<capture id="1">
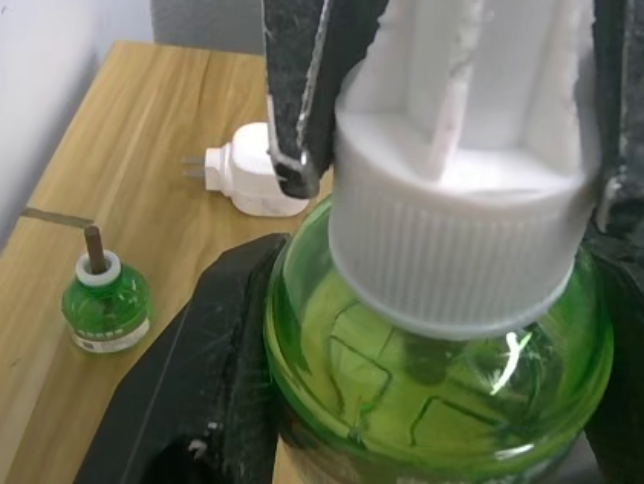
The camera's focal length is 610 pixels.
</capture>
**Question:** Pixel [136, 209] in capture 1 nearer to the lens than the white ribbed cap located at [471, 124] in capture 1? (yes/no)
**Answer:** No

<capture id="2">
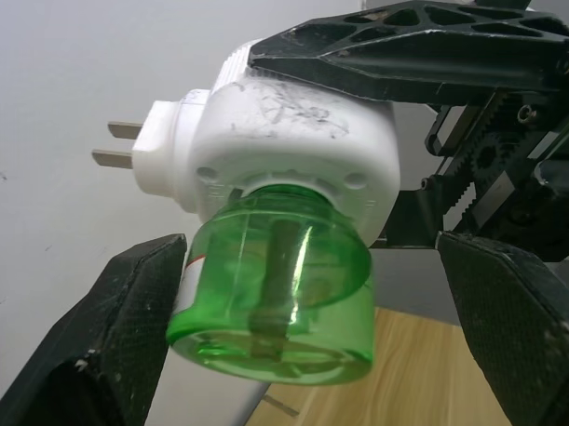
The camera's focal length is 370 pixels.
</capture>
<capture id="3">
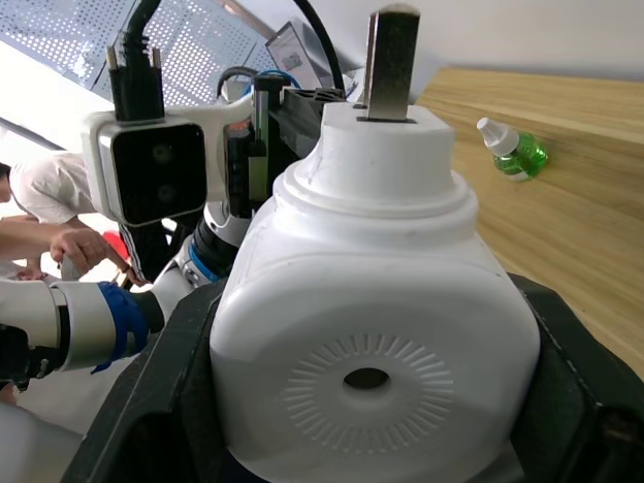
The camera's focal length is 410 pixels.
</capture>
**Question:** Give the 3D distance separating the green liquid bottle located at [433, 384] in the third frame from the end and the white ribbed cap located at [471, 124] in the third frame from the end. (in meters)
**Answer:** About 0.028 meters

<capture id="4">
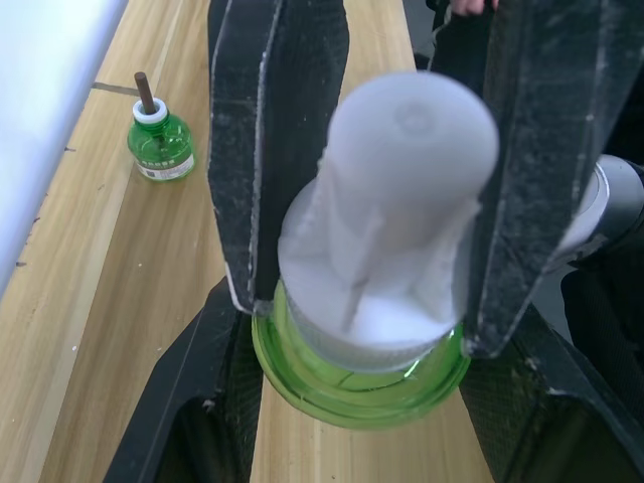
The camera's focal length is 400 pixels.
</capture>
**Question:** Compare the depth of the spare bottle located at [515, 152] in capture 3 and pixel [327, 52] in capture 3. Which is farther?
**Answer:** The spare bottle located at [515, 152] in capture 3

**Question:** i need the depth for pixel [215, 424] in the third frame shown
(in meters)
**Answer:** About 0.073 meters

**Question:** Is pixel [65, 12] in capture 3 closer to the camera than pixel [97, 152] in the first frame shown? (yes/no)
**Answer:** No

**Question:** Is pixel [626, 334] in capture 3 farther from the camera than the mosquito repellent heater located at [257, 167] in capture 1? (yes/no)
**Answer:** No

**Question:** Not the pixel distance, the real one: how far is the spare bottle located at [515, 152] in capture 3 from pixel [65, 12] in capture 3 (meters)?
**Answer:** About 1.329 meters

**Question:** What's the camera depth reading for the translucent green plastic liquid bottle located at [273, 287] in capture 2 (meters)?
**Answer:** About 0.068 meters

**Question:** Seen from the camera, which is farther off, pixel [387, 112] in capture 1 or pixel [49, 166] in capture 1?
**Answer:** Pixel [49, 166] in capture 1

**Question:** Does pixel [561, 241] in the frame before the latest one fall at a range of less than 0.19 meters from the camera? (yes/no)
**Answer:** No

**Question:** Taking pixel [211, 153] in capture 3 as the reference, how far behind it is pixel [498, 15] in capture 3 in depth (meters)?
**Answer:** About 0.236 meters

